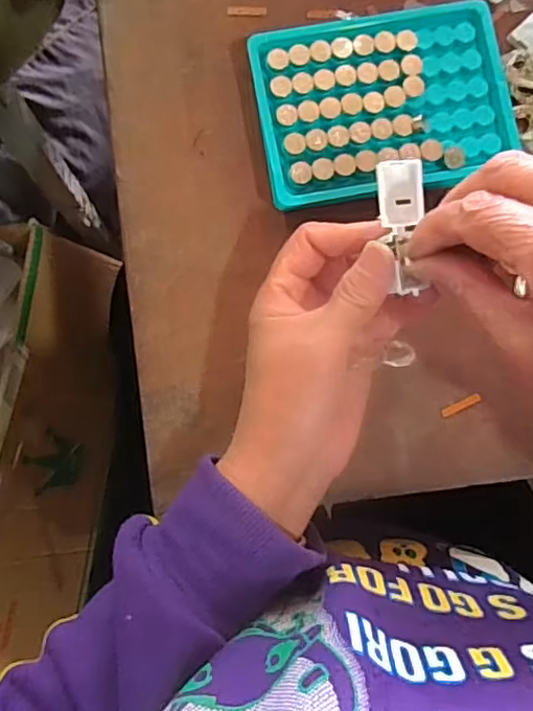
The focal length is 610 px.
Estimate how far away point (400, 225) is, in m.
0.255
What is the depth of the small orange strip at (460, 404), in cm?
31.6
